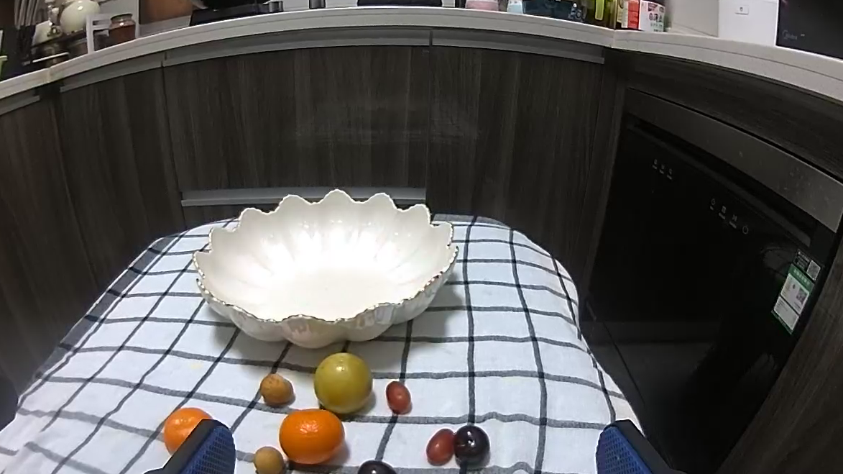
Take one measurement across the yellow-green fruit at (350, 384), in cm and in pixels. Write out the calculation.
True size ~ 4.6 cm
Edge pixels: (313, 384), (372, 384)
Size in the image = 372 - 313 = 59 px
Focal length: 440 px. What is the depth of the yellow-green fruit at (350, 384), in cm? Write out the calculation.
Depth = focal length * true size / size in the image = 440 * 4.6 / 59 = 34.3 cm
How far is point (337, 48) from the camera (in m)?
0.775
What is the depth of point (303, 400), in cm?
35.7
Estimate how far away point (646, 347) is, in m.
0.742
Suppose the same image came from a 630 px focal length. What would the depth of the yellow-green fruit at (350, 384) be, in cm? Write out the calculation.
Depth = focal length * true size / size in the image = 630 * 4.6 / 59 = 49.1 cm
